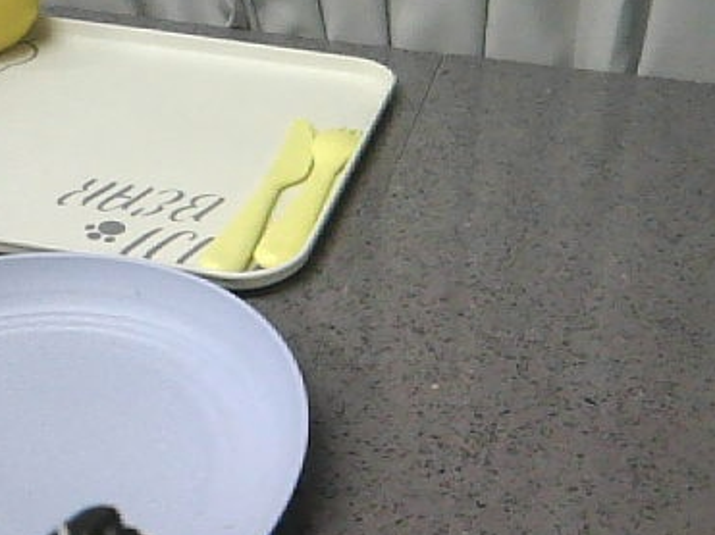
how far away is the point at (263, 435) from the camera in this shot
Use inches.
Answer:
In this image, the depth of the point at (263, 435) is roughly 14.4 inches.
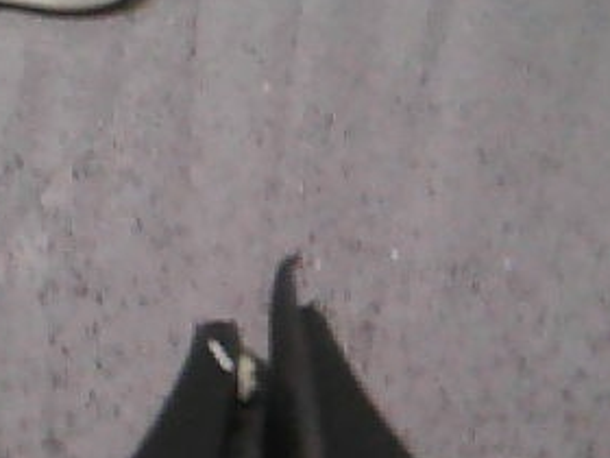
how far away is the point at (175, 345) from the camera in this shot
Use inches.
Answer:
In this image, the depth of the point at (175, 345) is roughly 11.2 inches.
